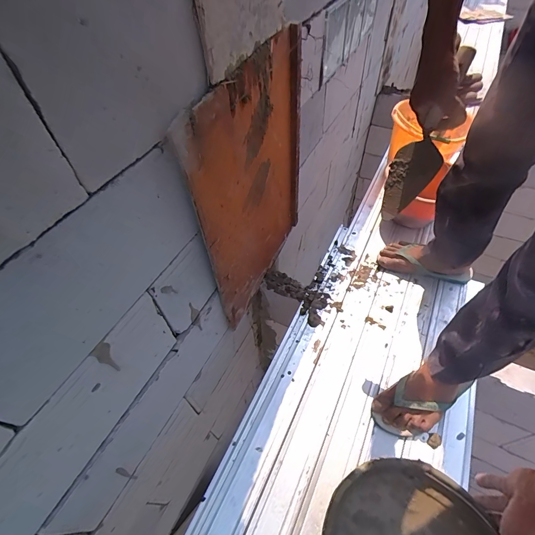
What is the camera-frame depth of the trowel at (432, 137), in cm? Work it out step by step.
Opposite edges: (475, 48), (383, 220)
True size parallel to the image plane ≈ 34.8 cm
Apparent size = √((475 - 383)² + (220 - 48)²) = 195 px
Focal length ≈ 310 px
Distance from the camera = focal length × true size / apparent size = 310 × 34.8 / 195 = 55.3 cm
